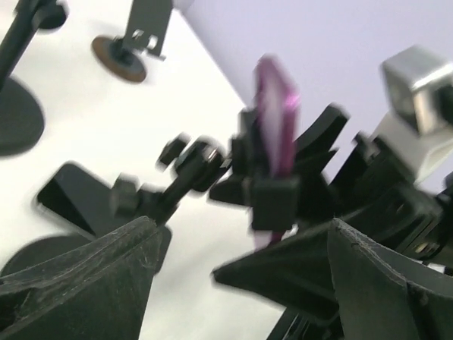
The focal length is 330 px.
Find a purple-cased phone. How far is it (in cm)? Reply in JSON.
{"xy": [277, 95], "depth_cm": 16.4}
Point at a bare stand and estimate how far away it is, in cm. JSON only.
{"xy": [114, 49], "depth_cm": 52.3}
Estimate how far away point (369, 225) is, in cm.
17.9
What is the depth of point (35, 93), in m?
0.379
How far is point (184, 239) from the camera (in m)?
0.426
